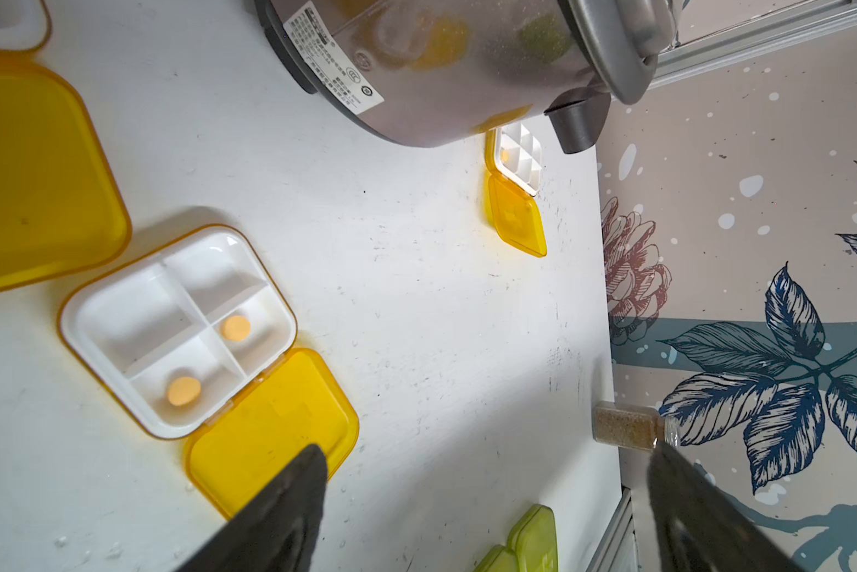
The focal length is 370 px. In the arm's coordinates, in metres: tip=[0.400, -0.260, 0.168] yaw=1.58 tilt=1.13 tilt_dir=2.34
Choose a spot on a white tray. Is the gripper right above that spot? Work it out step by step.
White tray: pixel (140, 320)
Spot straight below the gripper: (230, 402)
Error right in the picture ≈ -0.035 m
Error up in the picture ≈ 0.034 m
Picture right, in the arm's axes = (cos(yaw), sin(yaw)) = (cos(1.58), sin(1.58)) = (-0.009, 1.000)
Picture up, in the arm's axes = (-sin(yaw), cos(yaw)) = (-1.000, -0.009)
Move = error right * picture right + error up * picture up = -0.035 * (-0.009, 1.000) + 0.034 * (-1.000, -0.009) = (-0.034, -0.035) m
New position = tip + move = (0.400, -0.260) + (-0.034, -0.035) = (0.366, -0.295) m
Length of the move = sqrt((-0.034)^2 + (-0.035)^2) = 0.049 m
Lined up (within 0.02 m)? 0.049 >= 0.02, so no
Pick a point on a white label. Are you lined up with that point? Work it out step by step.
White label: pixel (320, 50)
Spot straight below the gripper: (230, 402)
Error right in the picture ≈ 0.001 m
Error up in the picture ≈ 0.153 m
Picture right, in the arm's axes = (cos(yaw), sin(yaw)) = (cos(1.58), sin(1.58)) = (-0.009, 1.000)
Picture up, in the arm's axes = (-sin(yaw), cos(yaw)) = (-1.000, -0.009)
Move = error right * picture right + error up * picture up = 0.001 * (-0.009, 1.000) + 0.153 * (-1.000, -0.009) = (-0.153, 0.000) m
New position = tip + move = (0.400, -0.260) + (-0.153, 0.000) = (0.247, -0.260) m
Length of the move = sqrt((-0.153)^2 + 0.000^2) = 0.153 m
Lined up (within 0.02 m)? 0.153 >= 0.02, so no
